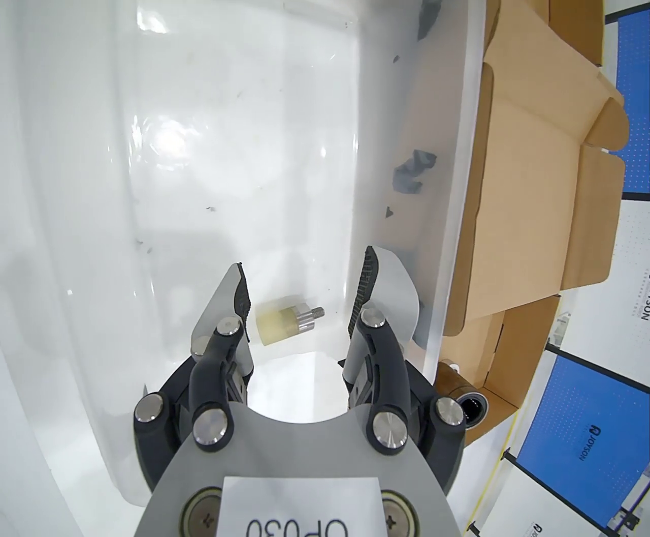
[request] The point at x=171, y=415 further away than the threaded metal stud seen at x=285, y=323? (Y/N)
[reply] N
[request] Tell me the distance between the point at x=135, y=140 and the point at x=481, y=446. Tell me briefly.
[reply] It's about 344.4 cm.
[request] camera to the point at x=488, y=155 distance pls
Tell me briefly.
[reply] Roughly 20.4 cm from the viewpoint.
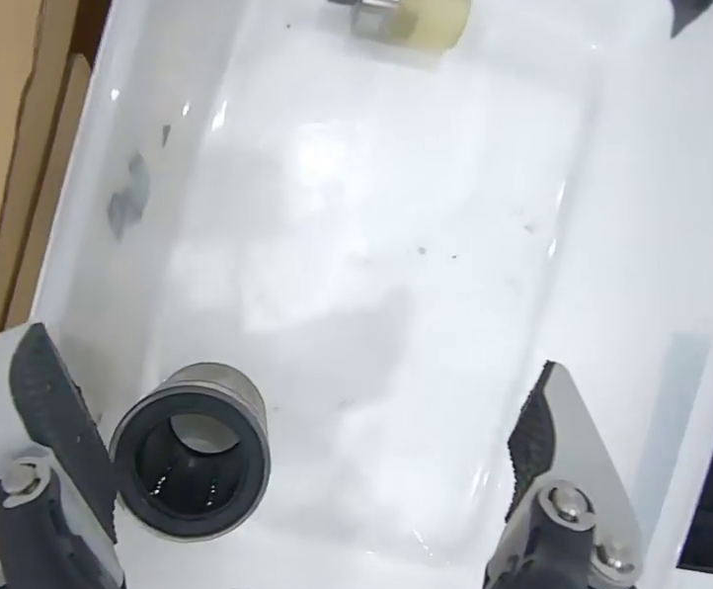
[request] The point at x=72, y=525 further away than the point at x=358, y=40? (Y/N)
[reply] N
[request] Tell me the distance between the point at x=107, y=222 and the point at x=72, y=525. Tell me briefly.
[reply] It's about 9.1 cm.
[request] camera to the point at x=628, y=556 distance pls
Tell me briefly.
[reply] Roughly 8.1 cm from the viewpoint.
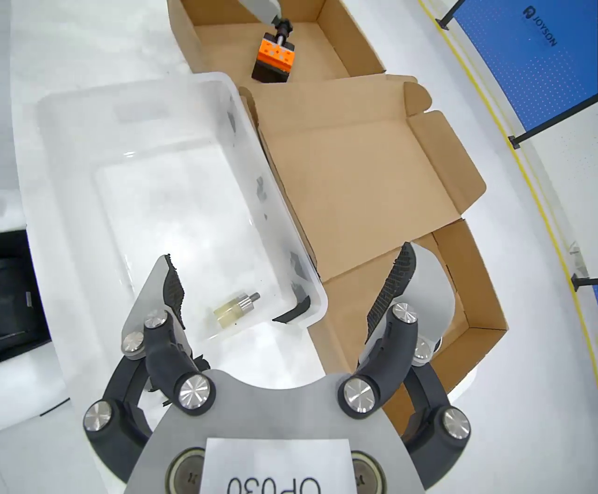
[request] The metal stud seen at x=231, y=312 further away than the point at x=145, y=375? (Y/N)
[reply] Y
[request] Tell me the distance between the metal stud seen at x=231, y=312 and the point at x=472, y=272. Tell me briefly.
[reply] It's about 42.5 cm.
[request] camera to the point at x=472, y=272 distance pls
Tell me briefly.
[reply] Roughly 38.7 cm from the viewpoint.
